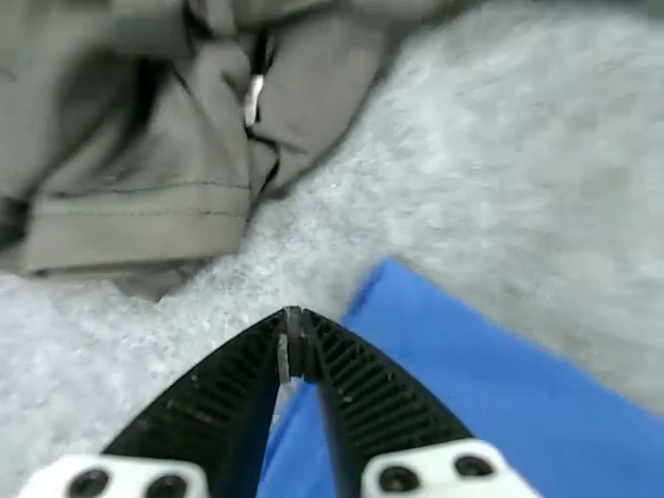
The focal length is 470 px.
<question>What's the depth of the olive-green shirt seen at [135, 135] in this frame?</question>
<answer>around 0.113 m</answer>
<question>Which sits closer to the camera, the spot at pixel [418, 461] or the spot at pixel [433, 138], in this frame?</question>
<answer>the spot at pixel [418, 461]</answer>
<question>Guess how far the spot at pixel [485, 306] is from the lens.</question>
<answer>around 0.150 m</answer>
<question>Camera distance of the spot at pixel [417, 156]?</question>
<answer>around 0.138 m</answer>
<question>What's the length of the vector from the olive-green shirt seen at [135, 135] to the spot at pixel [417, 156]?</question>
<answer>around 0.077 m</answer>
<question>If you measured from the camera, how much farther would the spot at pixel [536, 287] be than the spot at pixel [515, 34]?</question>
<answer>around 0.020 m</answer>
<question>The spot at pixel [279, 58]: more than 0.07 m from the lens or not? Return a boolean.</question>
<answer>true</answer>
